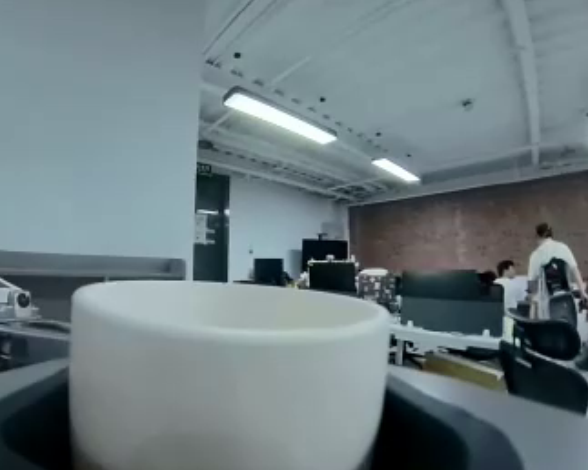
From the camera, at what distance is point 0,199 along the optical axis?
1.683ft

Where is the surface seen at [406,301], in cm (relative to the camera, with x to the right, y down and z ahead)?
(94.0, 54.0, 226.5)

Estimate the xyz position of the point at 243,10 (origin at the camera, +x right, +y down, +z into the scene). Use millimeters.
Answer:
(-245, -1408, 1413)

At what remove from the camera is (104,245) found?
755 mm

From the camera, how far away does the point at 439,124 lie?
307.7 cm

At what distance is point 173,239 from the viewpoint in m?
0.94

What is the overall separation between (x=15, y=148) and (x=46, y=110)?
0.17 meters

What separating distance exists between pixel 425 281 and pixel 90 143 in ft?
7.88

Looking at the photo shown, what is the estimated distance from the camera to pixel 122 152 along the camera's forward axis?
0.81 meters

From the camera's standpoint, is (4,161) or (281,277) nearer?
(4,161)

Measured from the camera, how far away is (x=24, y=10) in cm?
50.9

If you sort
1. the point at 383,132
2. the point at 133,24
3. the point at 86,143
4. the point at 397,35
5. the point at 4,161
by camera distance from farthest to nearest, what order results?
1. the point at 383,132
2. the point at 397,35
3. the point at 133,24
4. the point at 86,143
5. the point at 4,161

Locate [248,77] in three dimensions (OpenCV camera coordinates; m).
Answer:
(-0.339, -1.351, 2.139)

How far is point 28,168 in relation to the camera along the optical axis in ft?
1.89

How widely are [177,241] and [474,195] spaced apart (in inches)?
189.78

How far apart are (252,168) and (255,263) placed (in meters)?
1.44

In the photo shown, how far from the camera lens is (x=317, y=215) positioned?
5471mm

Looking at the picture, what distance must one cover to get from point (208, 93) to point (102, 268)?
2.07 m

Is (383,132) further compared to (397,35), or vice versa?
(383,132)

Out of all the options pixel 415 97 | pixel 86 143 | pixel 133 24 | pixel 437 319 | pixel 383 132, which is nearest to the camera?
pixel 86 143

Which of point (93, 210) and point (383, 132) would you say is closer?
point (93, 210)

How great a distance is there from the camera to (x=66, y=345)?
0.18 meters

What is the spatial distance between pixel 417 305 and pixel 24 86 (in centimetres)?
269.8
